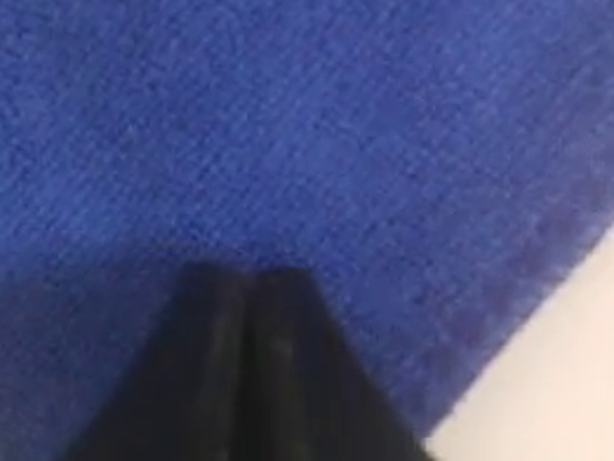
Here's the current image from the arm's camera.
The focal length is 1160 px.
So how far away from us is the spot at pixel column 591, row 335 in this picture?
145 millimetres

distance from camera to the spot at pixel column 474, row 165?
128 millimetres

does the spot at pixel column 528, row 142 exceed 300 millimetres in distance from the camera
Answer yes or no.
no

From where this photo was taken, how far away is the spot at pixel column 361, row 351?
132 millimetres

